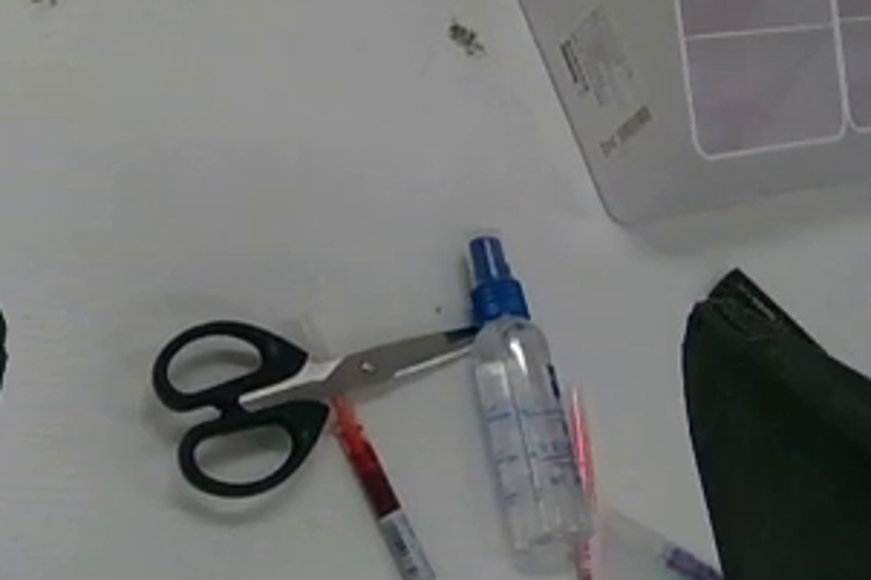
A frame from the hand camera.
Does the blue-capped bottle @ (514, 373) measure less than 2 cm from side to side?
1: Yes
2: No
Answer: 2
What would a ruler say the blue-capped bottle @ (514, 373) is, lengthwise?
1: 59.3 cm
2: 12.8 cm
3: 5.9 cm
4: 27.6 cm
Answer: 2
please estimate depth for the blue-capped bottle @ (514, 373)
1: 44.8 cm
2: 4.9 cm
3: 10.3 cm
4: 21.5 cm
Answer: 1
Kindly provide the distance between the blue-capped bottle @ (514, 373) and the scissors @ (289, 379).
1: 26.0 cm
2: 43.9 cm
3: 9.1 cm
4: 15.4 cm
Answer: 3
